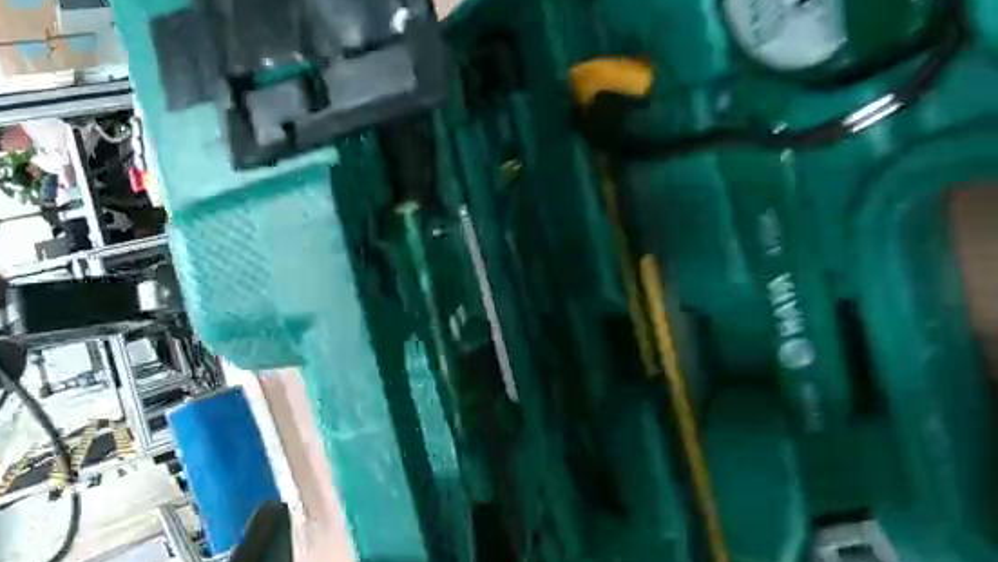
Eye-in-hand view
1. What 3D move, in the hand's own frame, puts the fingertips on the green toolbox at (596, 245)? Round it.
right by 8 cm, then up by 6 cm, then forward by 13 cm
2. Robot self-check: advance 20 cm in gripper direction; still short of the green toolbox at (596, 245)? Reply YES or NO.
NO
